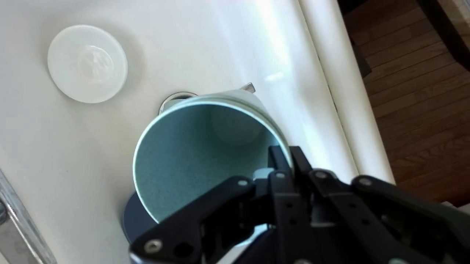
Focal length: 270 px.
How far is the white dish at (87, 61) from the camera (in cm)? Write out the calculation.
Physical size ~ 14.0 cm
Opposite edges: (47, 63), (127, 63)
Apparent size = 127 - 47 = 80 px
Distance = focal length * physical size / apparent size = 270 * 14.0 / 80 = 47.2 cm
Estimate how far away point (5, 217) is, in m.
0.393
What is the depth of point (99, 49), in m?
0.497
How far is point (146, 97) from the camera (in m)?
0.549
